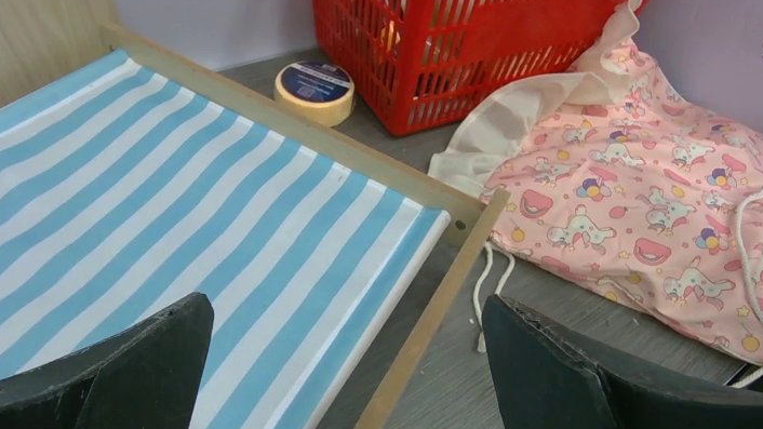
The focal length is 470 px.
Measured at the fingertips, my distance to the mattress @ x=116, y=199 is 14 inches.
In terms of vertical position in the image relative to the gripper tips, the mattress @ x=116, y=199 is further up.
